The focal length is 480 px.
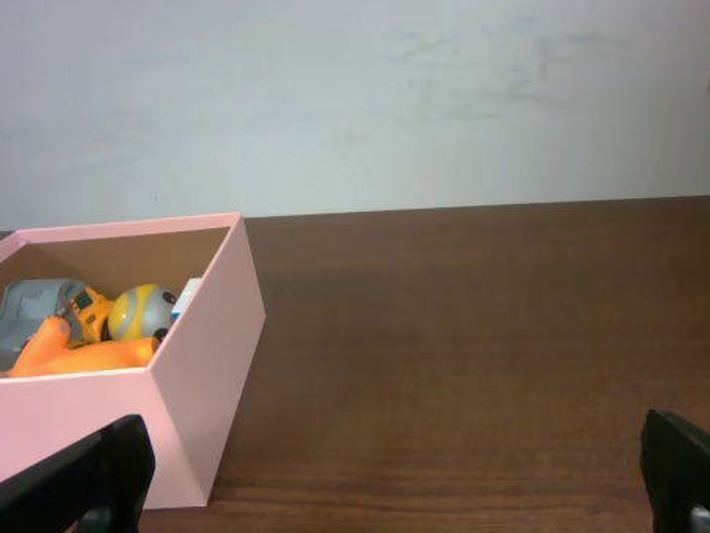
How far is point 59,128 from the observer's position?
622 mm

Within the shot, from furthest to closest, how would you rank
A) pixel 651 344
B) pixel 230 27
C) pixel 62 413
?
pixel 230 27, pixel 651 344, pixel 62 413

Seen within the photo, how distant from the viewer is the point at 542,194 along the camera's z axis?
1.965 feet

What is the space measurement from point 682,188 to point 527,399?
43.1cm

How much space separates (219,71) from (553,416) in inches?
19.94

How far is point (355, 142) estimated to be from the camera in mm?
592

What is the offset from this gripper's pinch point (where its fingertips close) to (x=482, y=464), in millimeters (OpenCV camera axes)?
(71, 83, 187)

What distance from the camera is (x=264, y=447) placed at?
313 millimetres

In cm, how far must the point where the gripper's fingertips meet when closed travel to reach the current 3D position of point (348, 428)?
23.5

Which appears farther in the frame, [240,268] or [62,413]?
[240,268]

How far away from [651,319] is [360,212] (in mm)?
366

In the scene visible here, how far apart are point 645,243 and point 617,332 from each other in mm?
171

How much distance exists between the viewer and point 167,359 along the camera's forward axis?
0.250 m

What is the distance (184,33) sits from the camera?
550mm

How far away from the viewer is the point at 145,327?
0.372 metres

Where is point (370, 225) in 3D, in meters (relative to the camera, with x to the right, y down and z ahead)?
(0.020, -0.050, 0.593)

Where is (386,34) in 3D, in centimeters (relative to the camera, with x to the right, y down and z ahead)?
(3.6, -25.6, 52.7)

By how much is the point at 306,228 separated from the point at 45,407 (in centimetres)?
39.3

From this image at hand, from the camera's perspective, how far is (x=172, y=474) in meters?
0.264

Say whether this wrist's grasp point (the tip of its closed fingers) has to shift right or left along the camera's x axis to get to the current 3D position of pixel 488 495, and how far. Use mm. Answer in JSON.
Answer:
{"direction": "right", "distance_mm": 70}

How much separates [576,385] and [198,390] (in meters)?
0.249

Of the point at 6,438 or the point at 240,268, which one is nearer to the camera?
the point at 6,438

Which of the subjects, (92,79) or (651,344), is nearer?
(651,344)

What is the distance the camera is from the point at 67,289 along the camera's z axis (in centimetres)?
36.9

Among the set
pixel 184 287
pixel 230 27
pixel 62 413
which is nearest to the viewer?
pixel 62 413

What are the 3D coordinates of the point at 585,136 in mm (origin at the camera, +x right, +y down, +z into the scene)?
(276, -155, 557)

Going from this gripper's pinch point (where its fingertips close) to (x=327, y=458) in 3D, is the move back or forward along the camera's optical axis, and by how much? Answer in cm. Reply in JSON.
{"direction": "forward", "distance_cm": 20.5}
